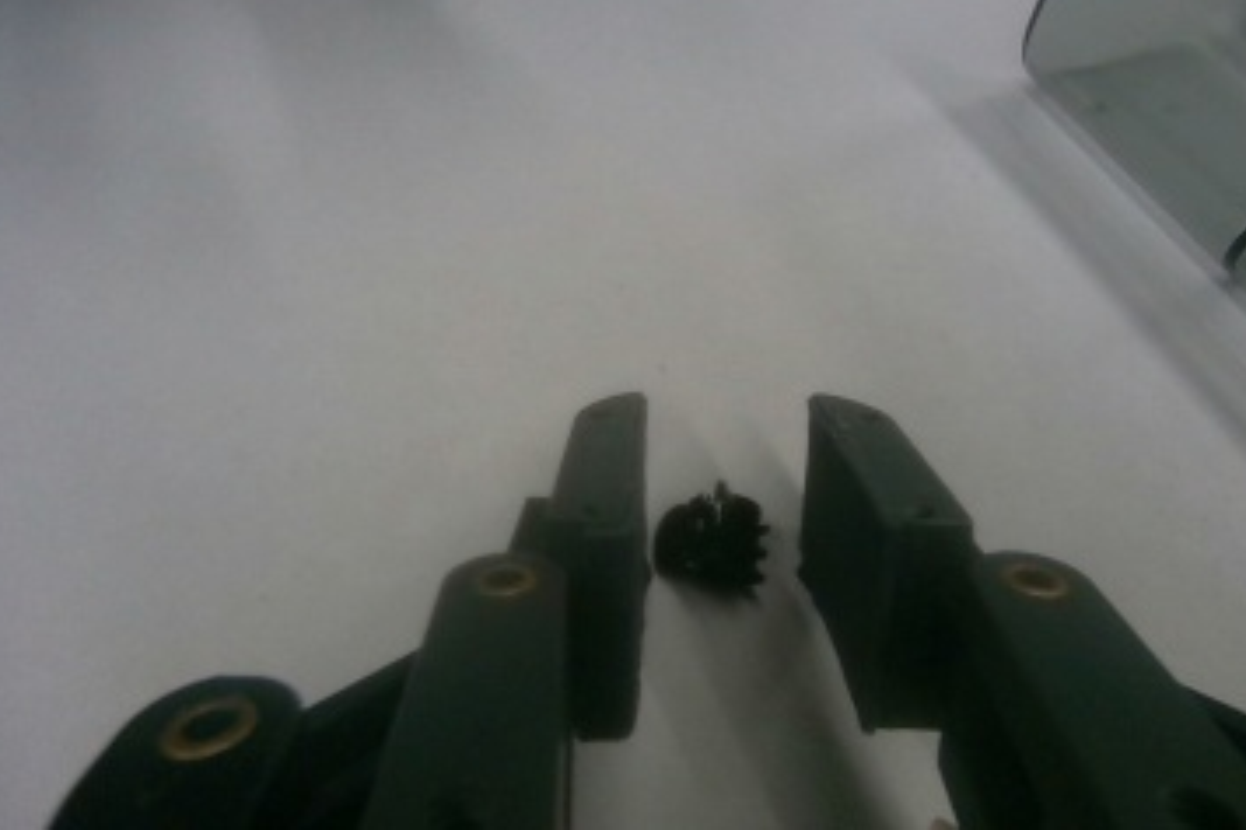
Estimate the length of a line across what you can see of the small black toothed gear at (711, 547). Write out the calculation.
Actual size ≈ 1.5 cm
Edge pixels: (708, 589), (716, 484)
Size in pixels = √((716 - 708)² + (589 - 484)²) = 105 px
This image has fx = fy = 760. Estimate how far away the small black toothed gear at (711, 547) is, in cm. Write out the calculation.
Depth = focal length · actual size / size in pixels = 760 · 1.5 / 105 = 10.9 cm
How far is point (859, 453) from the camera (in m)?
0.080
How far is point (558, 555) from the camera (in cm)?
7.0
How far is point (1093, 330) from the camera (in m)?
0.133
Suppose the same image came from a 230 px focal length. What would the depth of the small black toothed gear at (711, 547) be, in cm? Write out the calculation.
Depth = focal length · actual size / size in pixels = 230 · 1.5 / 105 = 3.3 cm
